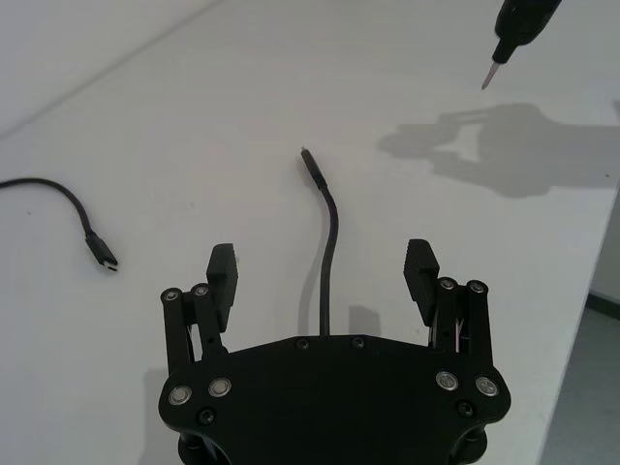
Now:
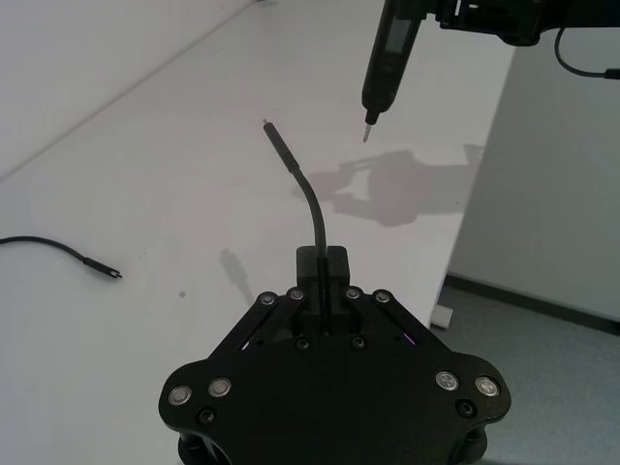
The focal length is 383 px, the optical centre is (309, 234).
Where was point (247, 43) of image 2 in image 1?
out of view
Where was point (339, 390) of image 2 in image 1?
on the gripper
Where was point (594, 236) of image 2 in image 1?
out of view
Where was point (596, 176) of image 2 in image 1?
out of view
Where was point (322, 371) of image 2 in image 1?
on the gripper
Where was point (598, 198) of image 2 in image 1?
out of view
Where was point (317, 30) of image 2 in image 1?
out of view
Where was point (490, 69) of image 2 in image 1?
out of view
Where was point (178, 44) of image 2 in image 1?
out of view
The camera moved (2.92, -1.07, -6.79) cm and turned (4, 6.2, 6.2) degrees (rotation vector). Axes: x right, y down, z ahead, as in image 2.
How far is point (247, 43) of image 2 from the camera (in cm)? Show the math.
Match in image 1: out of view, so can't triangulate
Depth by eye ≈ 63.0 cm
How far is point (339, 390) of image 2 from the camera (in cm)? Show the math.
Match in image 1: it moves with the camera, so can't triangulate
Depth by eye ≈ 9.8 cm
